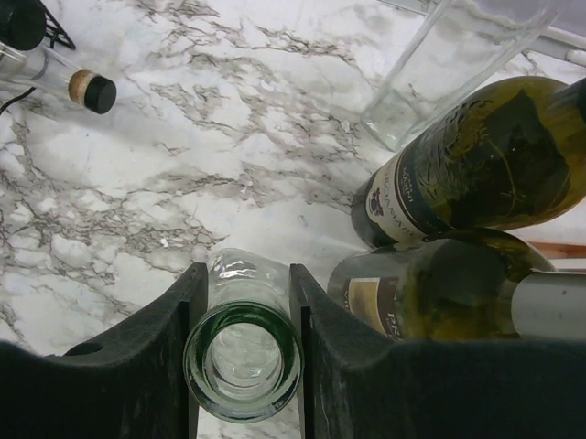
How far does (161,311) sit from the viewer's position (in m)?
0.095

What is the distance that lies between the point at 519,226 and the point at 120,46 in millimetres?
373

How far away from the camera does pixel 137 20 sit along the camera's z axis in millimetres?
383

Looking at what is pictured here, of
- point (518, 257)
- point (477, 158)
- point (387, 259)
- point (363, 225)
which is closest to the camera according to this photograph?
point (518, 257)

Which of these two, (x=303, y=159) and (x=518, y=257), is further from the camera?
(x=303, y=159)

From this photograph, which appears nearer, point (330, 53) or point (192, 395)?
point (192, 395)

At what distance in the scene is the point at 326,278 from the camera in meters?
0.368

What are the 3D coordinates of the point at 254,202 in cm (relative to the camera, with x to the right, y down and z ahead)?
(-3.7, -1.6, 37.0)

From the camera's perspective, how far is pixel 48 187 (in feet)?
1.139

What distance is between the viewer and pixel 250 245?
0.364 m

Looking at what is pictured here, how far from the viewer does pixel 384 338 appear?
7.9cm

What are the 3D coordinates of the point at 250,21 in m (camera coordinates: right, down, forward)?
(-0.043, -0.200, 0.399)

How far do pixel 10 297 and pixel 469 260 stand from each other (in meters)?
0.362

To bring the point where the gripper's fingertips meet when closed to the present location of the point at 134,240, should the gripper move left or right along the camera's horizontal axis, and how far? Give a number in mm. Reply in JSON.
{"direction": "left", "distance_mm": 129}

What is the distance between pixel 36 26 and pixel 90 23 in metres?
0.194

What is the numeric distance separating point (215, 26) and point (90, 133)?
16.2cm

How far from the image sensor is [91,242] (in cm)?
34.5

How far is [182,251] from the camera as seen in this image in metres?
0.355

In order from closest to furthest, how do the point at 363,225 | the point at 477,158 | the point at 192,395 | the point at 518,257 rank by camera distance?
1. the point at 192,395
2. the point at 518,257
3. the point at 477,158
4. the point at 363,225

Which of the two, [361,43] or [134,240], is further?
[361,43]

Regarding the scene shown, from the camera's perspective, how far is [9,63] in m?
0.348

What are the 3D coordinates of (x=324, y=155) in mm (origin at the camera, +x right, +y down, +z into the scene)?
(30, -62, 386)

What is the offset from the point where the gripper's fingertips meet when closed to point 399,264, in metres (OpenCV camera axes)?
(0.071, 0.004, 0.063)

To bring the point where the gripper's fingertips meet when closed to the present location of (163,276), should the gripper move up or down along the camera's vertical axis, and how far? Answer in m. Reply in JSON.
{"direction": "down", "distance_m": 0.032}

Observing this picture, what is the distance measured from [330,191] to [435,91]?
4.89 inches

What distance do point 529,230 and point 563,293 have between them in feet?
1.005

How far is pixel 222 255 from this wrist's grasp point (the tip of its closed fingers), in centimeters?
21.3
